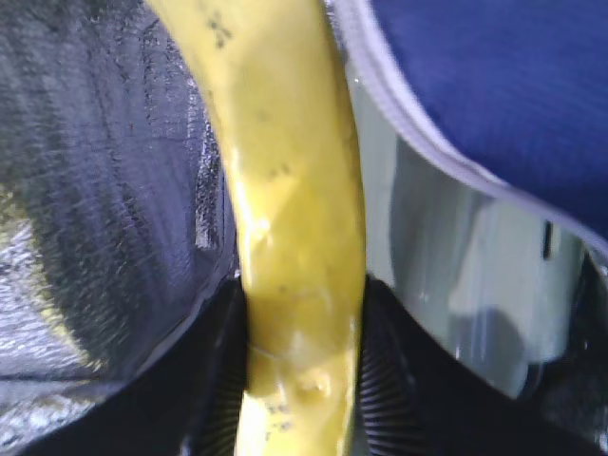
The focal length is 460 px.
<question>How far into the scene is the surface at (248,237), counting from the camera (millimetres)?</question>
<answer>97</answer>
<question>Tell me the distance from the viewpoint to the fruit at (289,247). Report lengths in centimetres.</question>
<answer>9.7</answer>
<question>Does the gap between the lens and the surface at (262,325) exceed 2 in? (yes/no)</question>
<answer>yes</answer>
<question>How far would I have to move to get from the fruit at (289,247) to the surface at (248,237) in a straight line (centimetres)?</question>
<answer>0.9</answer>
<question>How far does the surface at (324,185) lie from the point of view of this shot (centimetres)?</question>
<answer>9.3</answer>
